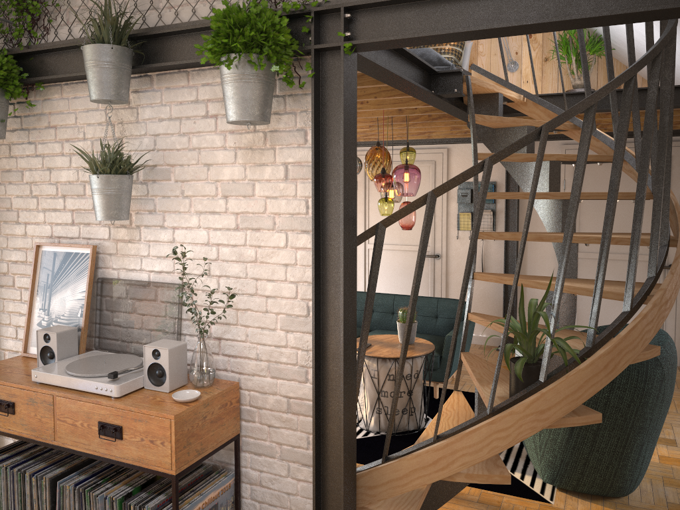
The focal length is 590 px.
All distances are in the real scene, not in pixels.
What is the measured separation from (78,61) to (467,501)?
318cm

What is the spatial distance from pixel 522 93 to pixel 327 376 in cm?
274

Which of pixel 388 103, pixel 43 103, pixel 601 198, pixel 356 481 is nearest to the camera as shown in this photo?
pixel 356 481

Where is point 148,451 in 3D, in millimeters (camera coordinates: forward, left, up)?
(2264, 737, -851)

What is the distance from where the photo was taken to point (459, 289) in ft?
22.9

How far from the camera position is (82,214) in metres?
2.96

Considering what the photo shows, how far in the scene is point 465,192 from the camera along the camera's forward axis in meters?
6.83

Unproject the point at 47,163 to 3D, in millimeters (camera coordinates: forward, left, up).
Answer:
(3047, 1515, 343)

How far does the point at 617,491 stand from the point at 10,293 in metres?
3.61

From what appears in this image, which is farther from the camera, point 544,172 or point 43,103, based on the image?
point 544,172

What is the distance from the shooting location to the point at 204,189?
2643 mm

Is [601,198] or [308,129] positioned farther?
[601,198]

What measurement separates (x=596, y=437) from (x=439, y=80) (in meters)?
2.24

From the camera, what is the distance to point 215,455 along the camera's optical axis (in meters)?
2.71

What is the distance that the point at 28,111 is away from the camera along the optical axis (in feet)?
10.1

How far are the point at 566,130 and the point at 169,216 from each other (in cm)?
269

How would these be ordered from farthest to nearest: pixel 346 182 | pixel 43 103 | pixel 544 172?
1. pixel 544 172
2. pixel 43 103
3. pixel 346 182

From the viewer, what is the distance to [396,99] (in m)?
4.10

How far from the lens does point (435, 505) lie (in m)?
2.91

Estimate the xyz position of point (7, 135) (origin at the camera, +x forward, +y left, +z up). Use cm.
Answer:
(316, 179, 51)

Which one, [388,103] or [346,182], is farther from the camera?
[388,103]

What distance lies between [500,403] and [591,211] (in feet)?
14.7

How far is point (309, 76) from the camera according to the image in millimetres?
2276
